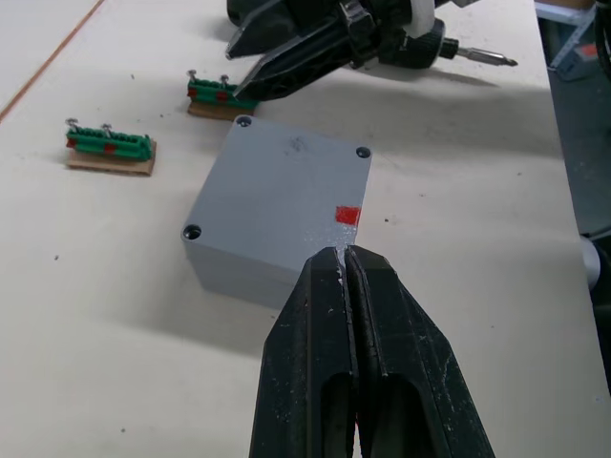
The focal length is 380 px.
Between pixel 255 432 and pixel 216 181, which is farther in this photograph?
pixel 216 181

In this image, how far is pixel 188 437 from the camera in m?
0.17

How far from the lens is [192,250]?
6.34 inches

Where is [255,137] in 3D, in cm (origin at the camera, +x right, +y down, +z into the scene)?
(-2.5, -4.4, 18.5)

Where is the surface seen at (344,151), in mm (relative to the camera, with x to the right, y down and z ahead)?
(18, -38, 187)

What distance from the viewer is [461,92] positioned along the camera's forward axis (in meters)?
0.31

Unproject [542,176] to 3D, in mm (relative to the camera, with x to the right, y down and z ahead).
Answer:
(170, -37, 268)

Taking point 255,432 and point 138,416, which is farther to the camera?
point 138,416

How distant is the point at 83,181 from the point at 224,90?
0.351ft

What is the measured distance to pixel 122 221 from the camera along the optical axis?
0.720 feet

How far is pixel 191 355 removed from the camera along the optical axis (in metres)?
0.18

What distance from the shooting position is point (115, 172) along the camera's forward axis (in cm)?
23.4

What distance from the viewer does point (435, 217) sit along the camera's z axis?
0.24m

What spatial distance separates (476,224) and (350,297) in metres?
0.19

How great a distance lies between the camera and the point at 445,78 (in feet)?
1.03

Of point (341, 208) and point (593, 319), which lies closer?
point (341, 208)

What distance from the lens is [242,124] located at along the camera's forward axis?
191mm

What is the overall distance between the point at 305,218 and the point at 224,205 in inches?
1.40

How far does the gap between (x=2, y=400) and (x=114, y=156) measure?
0.14 meters

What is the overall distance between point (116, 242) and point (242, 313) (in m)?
0.09

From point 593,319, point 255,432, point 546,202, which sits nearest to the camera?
point 255,432

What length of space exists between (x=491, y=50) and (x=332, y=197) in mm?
272

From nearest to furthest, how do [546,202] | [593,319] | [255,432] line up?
[255,432]
[593,319]
[546,202]
